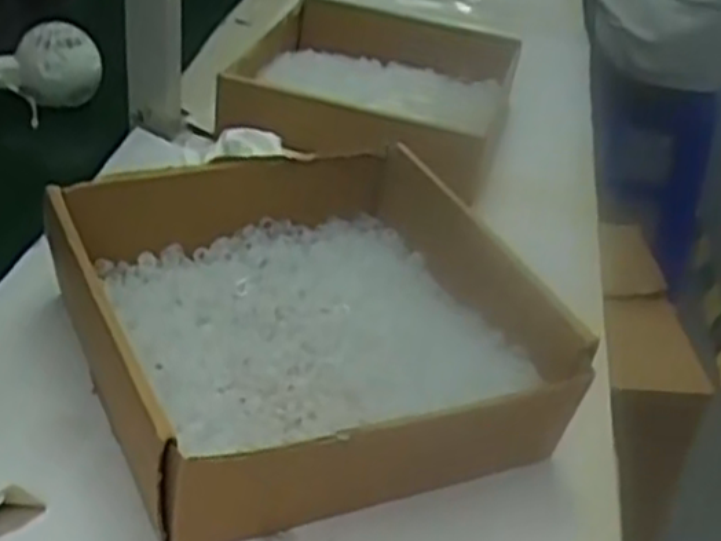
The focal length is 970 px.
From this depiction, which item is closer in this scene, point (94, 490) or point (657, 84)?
point (94, 490)

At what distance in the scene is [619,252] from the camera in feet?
4.021

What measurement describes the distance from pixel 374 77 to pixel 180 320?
36.8cm

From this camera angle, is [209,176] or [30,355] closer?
[30,355]

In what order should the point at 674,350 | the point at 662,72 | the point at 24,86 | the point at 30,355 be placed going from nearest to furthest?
the point at 30,355, the point at 24,86, the point at 674,350, the point at 662,72

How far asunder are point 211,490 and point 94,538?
2.51 inches

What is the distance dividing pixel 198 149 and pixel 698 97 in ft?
4.034

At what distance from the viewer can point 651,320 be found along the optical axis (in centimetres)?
124.2

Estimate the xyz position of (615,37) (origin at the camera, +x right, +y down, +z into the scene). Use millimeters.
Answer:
(368, -335, 1446)

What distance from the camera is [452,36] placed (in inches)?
33.31

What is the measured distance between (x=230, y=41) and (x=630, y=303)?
623mm

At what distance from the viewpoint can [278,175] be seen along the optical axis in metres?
0.554

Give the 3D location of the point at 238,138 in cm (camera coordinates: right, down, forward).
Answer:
(-7.8, -8.4, 62.5)

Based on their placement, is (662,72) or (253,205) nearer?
(253,205)

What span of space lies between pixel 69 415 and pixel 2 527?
0.080 m

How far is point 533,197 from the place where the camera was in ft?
2.442

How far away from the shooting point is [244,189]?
55.1 centimetres

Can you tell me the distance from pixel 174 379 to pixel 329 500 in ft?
0.338

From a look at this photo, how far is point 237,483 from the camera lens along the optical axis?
0.382 metres

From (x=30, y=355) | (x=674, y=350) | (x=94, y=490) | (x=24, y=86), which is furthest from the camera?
(x=674, y=350)

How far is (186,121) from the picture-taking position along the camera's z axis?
720 millimetres

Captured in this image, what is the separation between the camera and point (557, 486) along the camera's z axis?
0.459 meters

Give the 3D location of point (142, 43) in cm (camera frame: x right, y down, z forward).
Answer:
(-14.7, -15.3, 65.8)
